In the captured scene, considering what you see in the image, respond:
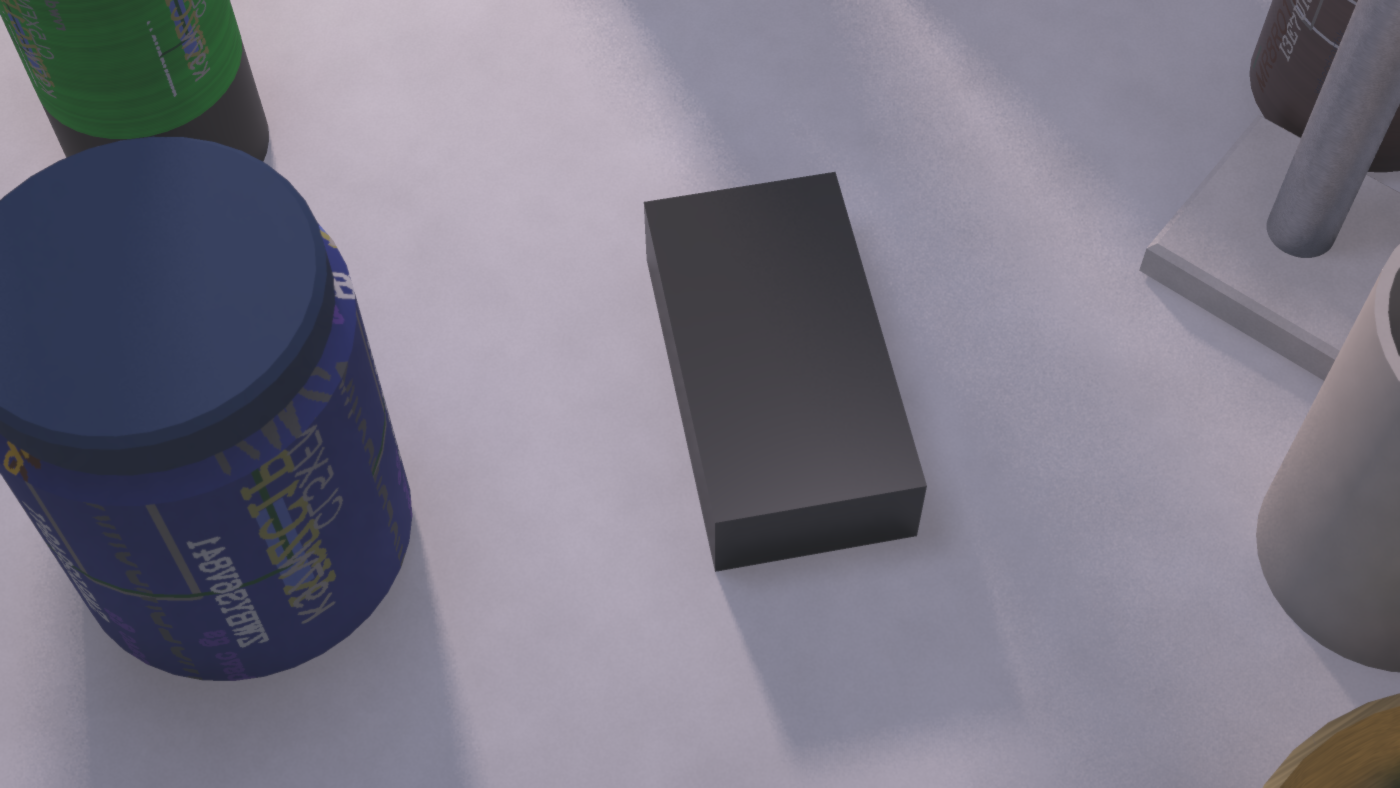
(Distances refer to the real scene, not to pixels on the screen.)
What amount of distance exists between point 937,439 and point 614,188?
127 mm

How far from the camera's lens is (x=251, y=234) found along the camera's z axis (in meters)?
0.420

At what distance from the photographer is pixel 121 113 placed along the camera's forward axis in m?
0.528

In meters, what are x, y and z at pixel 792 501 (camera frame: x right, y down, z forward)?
(0.024, 0.028, 0.489)

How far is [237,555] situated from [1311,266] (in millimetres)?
308

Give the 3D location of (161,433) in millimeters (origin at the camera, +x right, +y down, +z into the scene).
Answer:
(-111, 8, 394)

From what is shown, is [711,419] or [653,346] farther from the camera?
[653,346]

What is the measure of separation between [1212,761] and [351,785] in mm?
217

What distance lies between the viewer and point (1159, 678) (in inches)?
19.42

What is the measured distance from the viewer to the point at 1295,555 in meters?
0.486

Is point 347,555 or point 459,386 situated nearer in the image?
point 347,555

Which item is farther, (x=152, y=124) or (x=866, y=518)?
(x=152, y=124)

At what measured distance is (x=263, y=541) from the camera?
435 mm

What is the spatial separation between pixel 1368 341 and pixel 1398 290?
0.033 meters

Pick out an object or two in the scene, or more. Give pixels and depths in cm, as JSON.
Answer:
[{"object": "jar", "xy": [195, 407], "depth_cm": 39.6}]

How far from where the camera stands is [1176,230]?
1.802 ft

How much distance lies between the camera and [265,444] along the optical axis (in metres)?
0.412

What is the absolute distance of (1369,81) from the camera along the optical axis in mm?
480
